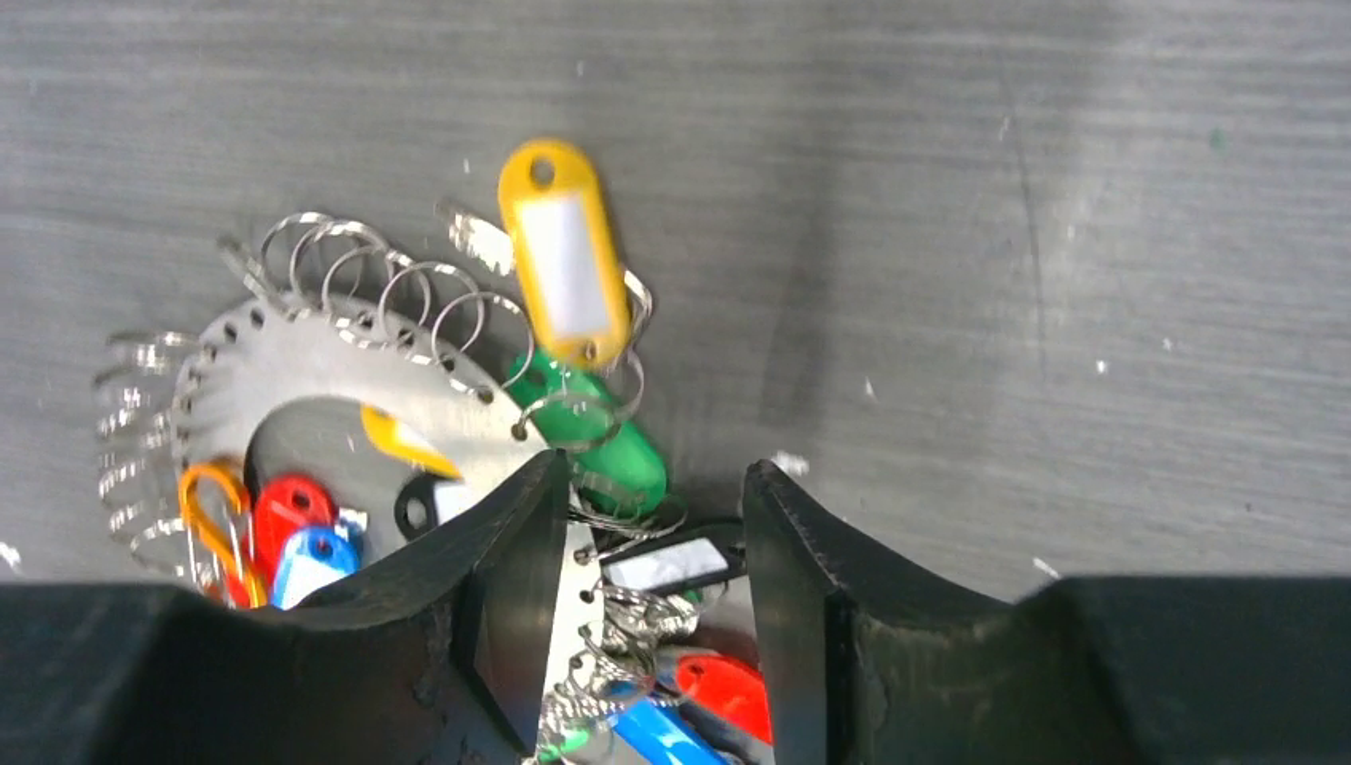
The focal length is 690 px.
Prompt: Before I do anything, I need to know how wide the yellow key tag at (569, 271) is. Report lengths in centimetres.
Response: 2.2 centimetres

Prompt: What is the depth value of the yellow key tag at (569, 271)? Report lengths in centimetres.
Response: 14.5 centimetres

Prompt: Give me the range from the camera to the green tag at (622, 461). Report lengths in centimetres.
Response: 16.4 centimetres

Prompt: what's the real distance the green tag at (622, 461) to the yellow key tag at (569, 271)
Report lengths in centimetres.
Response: 4.7 centimetres

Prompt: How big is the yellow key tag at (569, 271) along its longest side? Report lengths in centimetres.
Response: 4.9 centimetres

